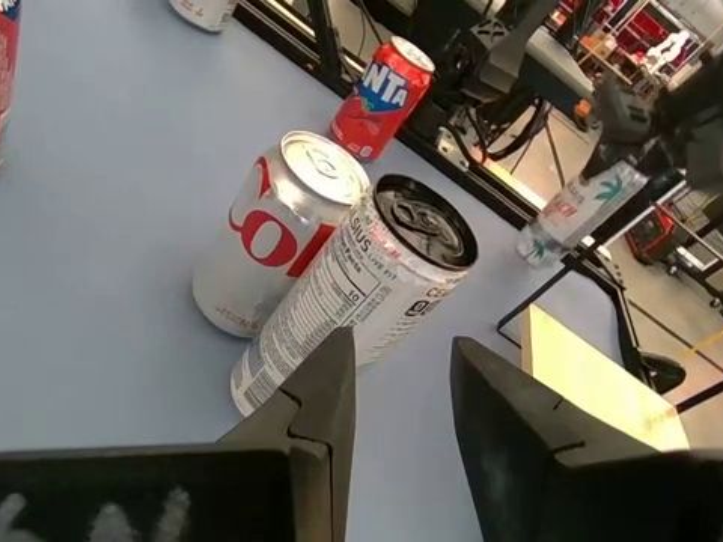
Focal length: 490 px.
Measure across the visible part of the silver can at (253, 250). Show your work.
Physical size ~ 13.1 cm
Edges: (205, 315), (335, 143)
Apparent size = sqrt((335 - 205)**2 + (315 - 143)**2) = 216 px
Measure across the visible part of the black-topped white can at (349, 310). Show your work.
Physical size ~ 5.5 cm
Edges: (300, 275), (396, 344)
Apparent size = sqrt((396 - 300)**2 + (344 - 275)**2) = 118 px
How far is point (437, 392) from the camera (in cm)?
38.7
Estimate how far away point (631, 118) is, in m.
0.436
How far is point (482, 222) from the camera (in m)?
0.643
